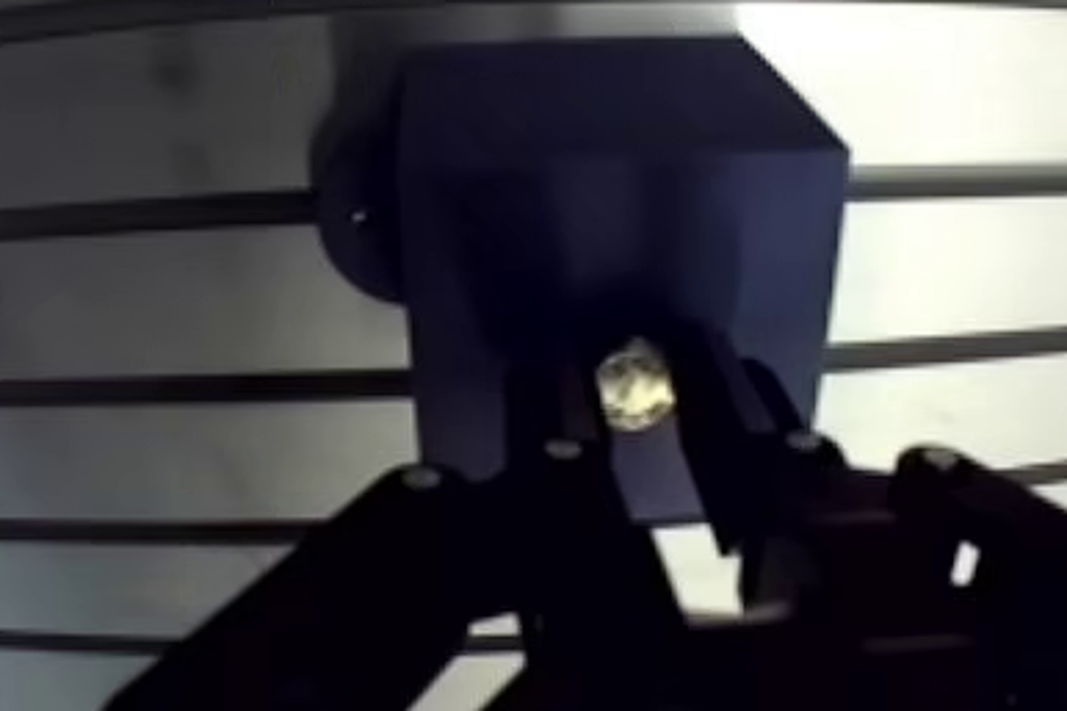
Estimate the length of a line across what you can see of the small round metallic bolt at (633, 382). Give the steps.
Physical size ≈ 1.5 cm
Edge pixels: (624, 344), (646, 429)
Size in the image = √((646 − 624)² + (429 − 344)²) = 88 px
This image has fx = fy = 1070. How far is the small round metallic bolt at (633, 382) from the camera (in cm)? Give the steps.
Distance from the camera = focal length × physical size ÷ size in the image = 1070 × 1.5 ÷ 88 = 18.2 cm
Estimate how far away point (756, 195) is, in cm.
16.9
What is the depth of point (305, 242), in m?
0.25
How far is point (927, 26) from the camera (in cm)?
22.4
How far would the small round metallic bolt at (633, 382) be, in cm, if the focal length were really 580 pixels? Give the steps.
Distance from the camera = focal length × physical size ÷ size in the image = 580 × 1.5 ÷ 88 = 9.9 cm
